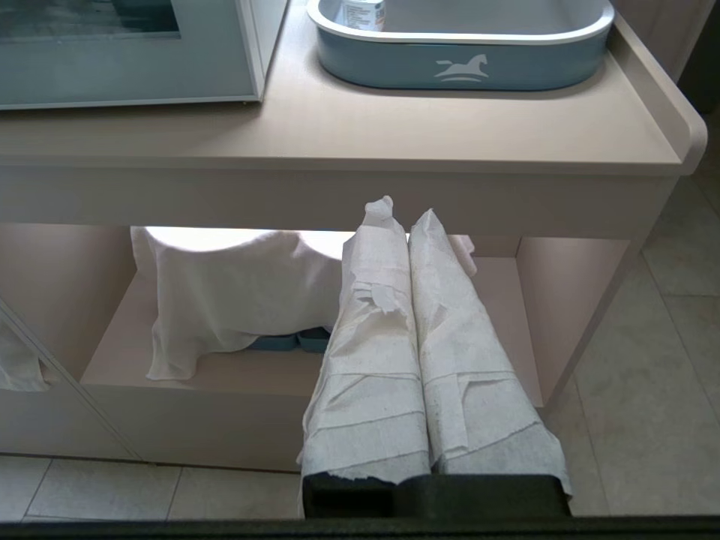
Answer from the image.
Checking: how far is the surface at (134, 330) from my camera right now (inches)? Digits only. 37.0
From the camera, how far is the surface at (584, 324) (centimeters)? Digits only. 65.2
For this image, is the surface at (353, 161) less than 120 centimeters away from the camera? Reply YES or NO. YES
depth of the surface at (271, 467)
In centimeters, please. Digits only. 112.0
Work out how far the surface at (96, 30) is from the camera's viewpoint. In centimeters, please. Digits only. 46.6
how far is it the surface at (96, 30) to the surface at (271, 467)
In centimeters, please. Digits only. 94.8
